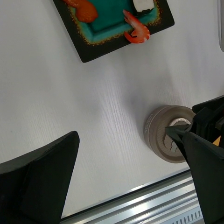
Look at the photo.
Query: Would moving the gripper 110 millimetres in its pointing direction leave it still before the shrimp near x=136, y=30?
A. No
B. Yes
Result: B
